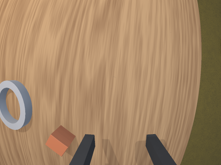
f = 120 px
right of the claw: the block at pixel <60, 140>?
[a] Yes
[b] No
b
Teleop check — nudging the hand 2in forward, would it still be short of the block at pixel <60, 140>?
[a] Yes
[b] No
b
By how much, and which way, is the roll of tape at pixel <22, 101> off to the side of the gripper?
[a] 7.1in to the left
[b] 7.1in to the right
a
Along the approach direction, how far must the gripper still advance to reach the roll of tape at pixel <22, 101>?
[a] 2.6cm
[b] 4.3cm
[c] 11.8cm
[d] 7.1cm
b
